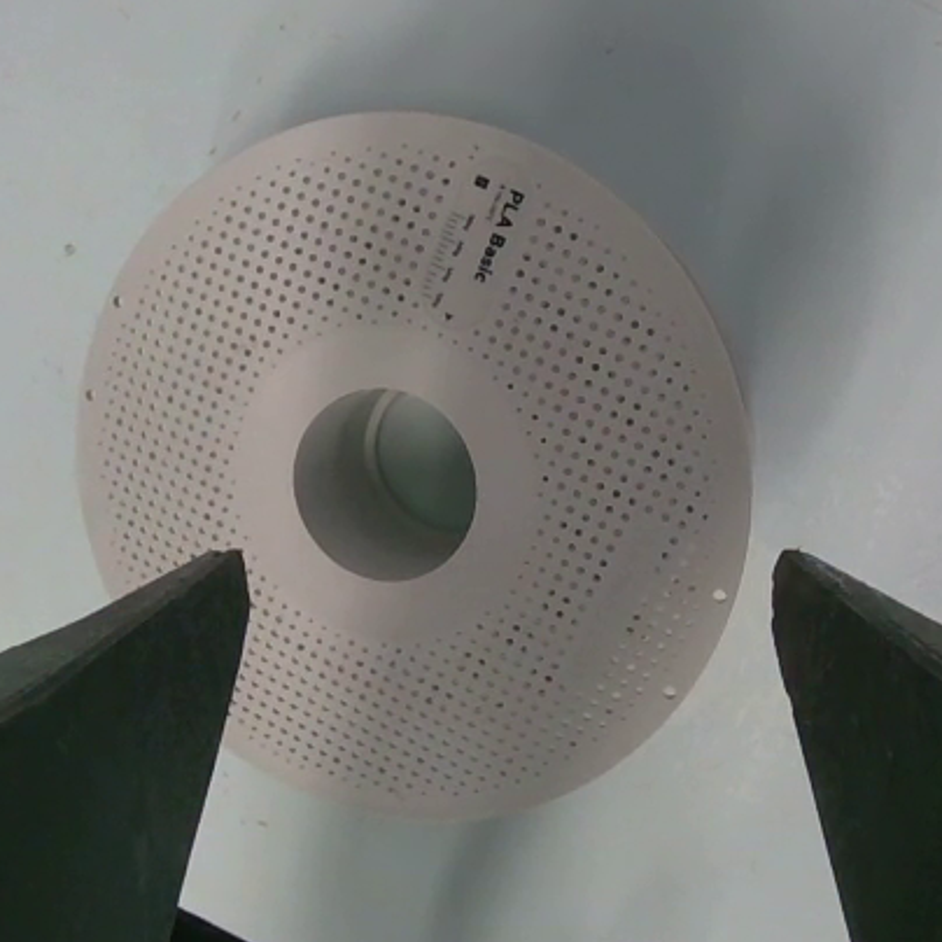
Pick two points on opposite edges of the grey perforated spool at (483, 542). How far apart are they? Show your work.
Physical span ≈ 19.3 cm
Edges: (206, 178), (636, 743)
Span in the image = √((636 − 206)² + (743 − 178)²) = 710 px
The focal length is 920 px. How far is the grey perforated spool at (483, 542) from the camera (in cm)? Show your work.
Distance from the camera = focal length × physical span / span in the image = 920 × 19.3 / 710 = 25.0 cm
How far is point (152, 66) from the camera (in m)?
0.320
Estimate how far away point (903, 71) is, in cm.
26.3
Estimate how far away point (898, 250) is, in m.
0.271
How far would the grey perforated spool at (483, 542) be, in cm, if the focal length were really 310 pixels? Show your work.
Distance from the camera = focal length × physical span / span in the image = 310 × 19.3 / 710 = 8.4 cm
